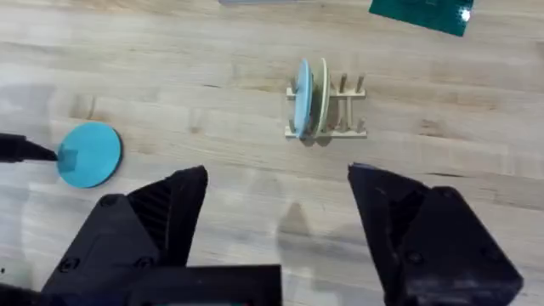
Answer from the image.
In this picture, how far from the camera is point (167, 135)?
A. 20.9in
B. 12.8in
A.
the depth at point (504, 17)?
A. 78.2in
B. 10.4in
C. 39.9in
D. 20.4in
D.
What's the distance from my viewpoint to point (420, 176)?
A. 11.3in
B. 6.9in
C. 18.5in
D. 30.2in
C.
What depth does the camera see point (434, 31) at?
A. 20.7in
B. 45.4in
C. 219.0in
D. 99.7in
A.
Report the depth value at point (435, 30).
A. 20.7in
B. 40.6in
A.
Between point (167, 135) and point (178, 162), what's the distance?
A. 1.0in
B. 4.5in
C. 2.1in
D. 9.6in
C.
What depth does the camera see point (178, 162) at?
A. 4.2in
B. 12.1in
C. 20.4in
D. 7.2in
C.
